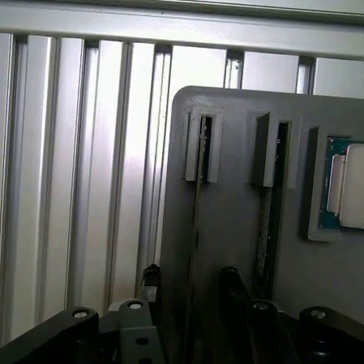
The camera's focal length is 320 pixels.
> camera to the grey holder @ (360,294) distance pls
Estimated at 0.175 metres.
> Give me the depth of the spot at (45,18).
The camera is 0.173 metres from the spot at (45,18).
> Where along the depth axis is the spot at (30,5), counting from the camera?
About 0.175 metres from the camera.
